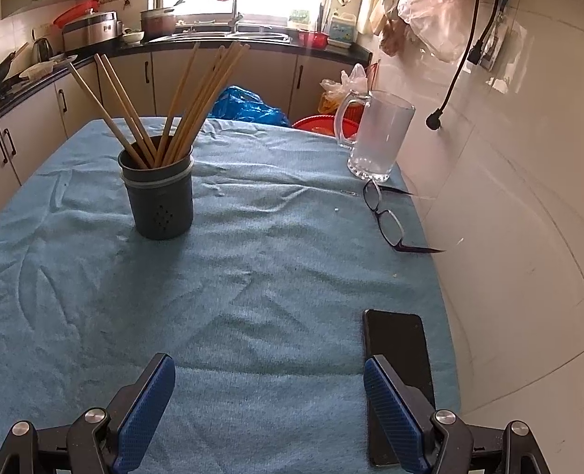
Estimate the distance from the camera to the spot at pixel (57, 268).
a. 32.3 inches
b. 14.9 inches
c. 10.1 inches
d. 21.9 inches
c
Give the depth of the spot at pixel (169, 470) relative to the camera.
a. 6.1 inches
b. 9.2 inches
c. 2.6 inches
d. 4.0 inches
a
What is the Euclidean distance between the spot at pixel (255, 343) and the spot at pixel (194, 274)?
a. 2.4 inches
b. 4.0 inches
b
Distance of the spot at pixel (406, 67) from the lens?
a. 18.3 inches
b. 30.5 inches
b
